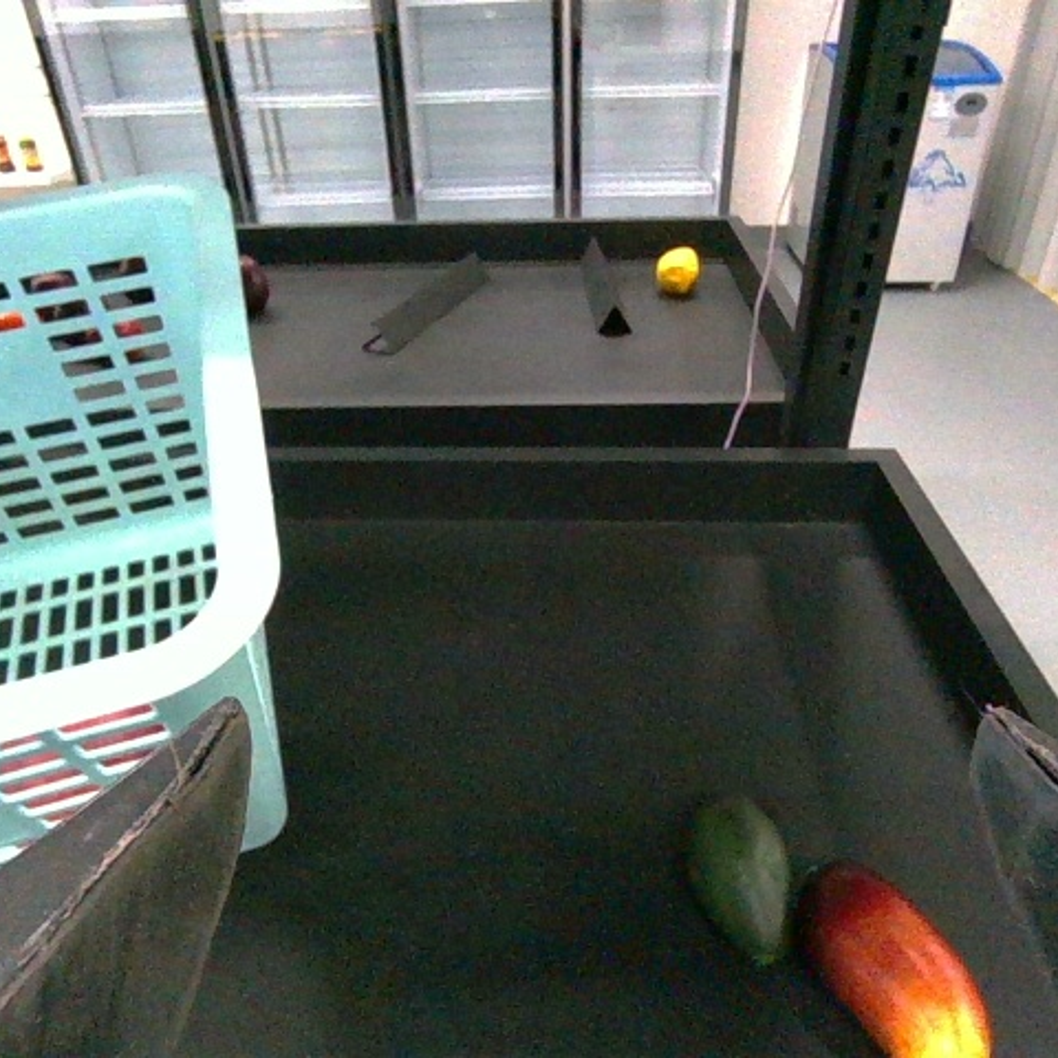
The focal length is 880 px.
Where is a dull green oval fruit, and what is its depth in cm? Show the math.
Position in the image: (741, 876)
Edge pixels: (725, 799), (757, 963)
Apparent size = sqrt((757 - 725)^2 + (963 - 799)^2) = 167 px
Real size: about 9.0 cm
Distance from the camera = focal length * real size / apparent size = 880 * 9.0 / 167 = 47.4 cm
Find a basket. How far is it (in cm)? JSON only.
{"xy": [51, 505], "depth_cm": 47.4}
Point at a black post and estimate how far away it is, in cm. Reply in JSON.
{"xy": [856, 201], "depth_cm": 71.7}
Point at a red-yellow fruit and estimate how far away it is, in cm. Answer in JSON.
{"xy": [893, 964], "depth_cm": 43.0}
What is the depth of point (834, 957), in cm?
45.0
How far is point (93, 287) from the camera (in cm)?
40.0
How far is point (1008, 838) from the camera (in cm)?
9.3
